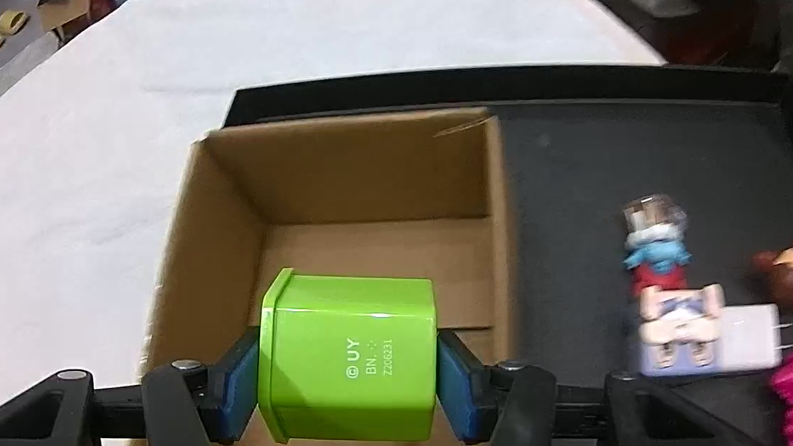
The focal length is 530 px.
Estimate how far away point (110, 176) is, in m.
0.433
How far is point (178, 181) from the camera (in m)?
0.406
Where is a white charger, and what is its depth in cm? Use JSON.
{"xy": [747, 336], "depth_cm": 21.6}
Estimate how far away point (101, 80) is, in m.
0.513
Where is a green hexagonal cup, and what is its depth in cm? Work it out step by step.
Location: (350, 364)
Endpoints: (258, 356), (437, 359)
Span in pixels = sqrt((437 - 258)^2 + (359 - 356)^2) = 179 px
Actual span ≈ 4.4 cm
Distance from the camera = focal length * actual span / span in pixels = 530 * 4.4 / 179 = 13.0 cm
